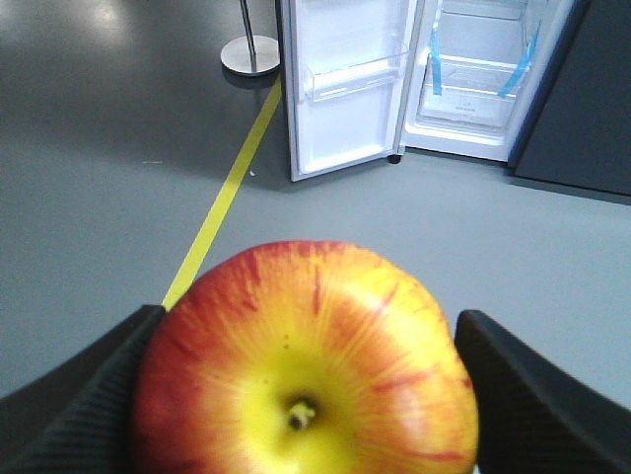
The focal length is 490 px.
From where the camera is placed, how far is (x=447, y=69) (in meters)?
1.499

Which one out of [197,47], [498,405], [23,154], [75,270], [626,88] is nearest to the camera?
[498,405]

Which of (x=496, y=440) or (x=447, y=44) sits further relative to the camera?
(x=447, y=44)

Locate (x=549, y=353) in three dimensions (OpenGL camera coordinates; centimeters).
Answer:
(60.2, -33.6, -125.7)

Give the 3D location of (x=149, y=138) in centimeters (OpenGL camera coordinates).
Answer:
(-60.8, 30.5, -179.6)

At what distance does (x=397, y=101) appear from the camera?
1.454 m

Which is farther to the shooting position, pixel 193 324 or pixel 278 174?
pixel 278 174

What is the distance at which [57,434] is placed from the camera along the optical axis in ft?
0.228

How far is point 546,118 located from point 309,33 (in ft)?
2.419

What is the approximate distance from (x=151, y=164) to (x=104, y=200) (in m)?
0.206

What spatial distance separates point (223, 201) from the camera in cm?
158.5

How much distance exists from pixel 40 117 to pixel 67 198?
49.2 cm

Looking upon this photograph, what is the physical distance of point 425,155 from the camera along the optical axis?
170.3 centimetres

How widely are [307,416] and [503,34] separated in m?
1.779

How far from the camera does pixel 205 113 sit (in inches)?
73.98

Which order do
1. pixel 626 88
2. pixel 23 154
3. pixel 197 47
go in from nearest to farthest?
pixel 626 88 < pixel 23 154 < pixel 197 47

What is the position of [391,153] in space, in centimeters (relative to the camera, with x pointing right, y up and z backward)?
(26.0, 22.9, -163.6)

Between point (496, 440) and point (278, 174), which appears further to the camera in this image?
point (278, 174)

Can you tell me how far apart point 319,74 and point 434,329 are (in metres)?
1.238

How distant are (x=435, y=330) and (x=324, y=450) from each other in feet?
0.102

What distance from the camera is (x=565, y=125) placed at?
4.627 feet

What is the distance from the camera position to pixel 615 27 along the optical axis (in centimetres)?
116.5

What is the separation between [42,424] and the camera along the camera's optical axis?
0.071 metres
